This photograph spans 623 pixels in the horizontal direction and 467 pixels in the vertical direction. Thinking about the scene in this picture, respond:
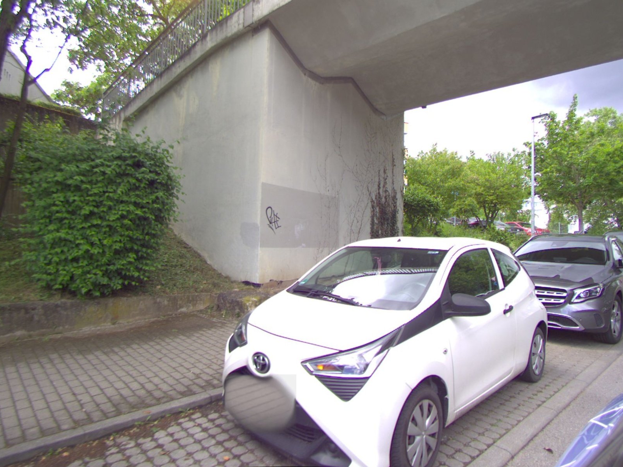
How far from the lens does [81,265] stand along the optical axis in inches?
208

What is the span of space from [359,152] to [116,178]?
600cm

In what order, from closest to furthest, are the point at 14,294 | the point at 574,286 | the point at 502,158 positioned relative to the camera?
the point at 14,294 → the point at 574,286 → the point at 502,158

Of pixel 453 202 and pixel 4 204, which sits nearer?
pixel 4 204

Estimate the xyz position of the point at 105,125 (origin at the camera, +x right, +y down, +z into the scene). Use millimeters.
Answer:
(-3267, -1652, 5957)

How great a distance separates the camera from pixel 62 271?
202 inches

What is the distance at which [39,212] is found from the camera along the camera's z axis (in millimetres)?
5224

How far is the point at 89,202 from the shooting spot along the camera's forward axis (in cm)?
518

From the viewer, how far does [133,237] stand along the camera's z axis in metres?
5.64

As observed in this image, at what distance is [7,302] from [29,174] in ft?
5.49

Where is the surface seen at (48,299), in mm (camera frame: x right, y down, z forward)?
(-3581, 869, 5099)

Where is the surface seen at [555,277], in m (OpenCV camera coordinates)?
(3.41, 0.59, 5.60)

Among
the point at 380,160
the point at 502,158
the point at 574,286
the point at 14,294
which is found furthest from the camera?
the point at 502,158

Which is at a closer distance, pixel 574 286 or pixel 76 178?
pixel 76 178

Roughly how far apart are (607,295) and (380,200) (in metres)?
5.68

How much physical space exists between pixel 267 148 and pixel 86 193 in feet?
10.6

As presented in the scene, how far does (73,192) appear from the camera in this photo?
5.15 metres

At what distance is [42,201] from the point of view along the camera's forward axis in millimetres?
5031

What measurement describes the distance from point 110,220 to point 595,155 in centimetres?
2930

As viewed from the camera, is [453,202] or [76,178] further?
[453,202]

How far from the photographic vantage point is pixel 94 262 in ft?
17.4

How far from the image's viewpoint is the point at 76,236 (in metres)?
5.13

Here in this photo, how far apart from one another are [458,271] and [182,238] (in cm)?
662
